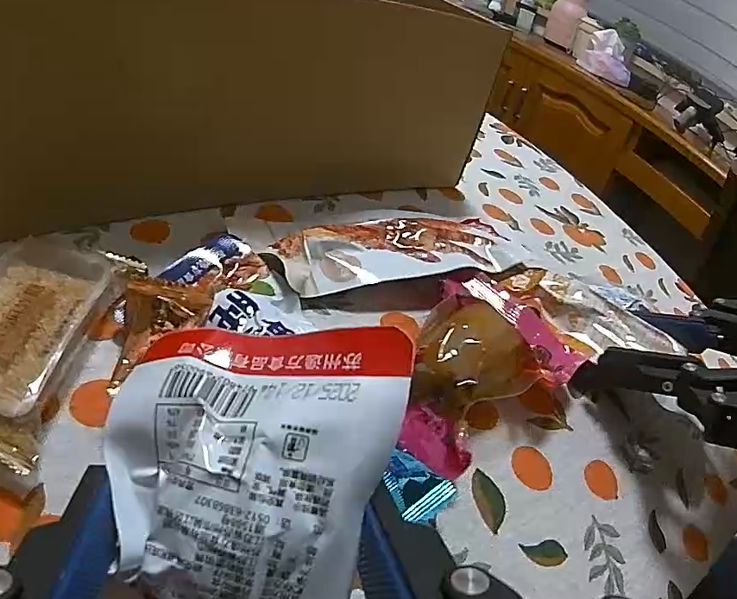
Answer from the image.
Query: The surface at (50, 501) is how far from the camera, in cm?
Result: 13
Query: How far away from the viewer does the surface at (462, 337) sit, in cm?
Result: 20
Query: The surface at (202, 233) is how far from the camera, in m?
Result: 0.26
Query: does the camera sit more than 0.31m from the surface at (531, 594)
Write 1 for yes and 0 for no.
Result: 0
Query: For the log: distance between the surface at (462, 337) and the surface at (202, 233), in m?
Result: 0.14
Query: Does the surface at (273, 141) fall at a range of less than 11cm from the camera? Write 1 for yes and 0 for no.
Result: 0
